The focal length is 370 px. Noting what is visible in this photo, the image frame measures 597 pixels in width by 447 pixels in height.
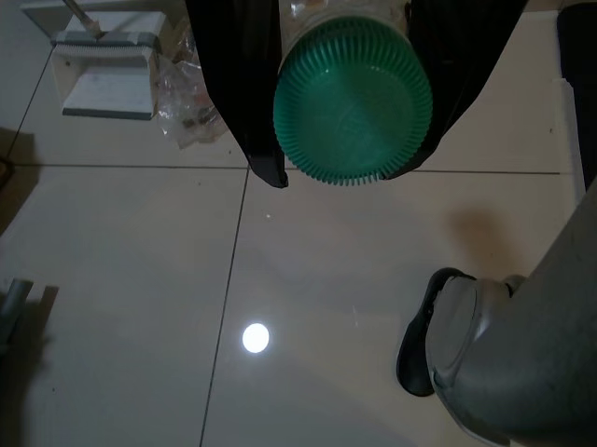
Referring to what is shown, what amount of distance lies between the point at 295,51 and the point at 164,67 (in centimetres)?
63.7

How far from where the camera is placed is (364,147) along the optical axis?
7.2 centimetres

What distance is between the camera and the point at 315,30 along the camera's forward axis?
0.07 m

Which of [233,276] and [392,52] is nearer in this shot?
[392,52]

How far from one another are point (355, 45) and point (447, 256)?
0.56 metres

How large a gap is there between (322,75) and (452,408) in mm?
280

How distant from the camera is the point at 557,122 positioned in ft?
1.97

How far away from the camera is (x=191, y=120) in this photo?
65.1 centimetres

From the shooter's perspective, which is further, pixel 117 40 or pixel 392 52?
pixel 117 40

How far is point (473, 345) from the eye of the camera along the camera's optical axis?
9.09 inches

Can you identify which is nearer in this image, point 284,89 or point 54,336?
point 284,89

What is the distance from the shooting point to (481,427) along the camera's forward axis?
0.870ft

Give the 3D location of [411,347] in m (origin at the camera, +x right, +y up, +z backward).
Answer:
(0.158, -0.169, -0.534)

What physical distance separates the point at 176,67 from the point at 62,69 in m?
0.31

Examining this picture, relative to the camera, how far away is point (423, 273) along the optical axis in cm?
57.6

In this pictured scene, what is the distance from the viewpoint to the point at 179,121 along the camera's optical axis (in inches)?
25.28

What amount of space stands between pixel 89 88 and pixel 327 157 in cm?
85.2

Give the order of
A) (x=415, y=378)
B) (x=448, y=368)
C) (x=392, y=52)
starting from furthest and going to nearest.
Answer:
(x=415, y=378)
(x=448, y=368)
(x=392, y=52)

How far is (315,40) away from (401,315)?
54.8 cm

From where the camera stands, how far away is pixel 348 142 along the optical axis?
2.83 inches

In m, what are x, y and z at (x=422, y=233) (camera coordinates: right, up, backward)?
(0.192, -0.005, -0.593)

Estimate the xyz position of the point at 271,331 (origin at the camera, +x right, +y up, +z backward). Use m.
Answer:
(-0.047, -0.161, -0.586)

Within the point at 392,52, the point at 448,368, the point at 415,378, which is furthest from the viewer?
the point at 415,378
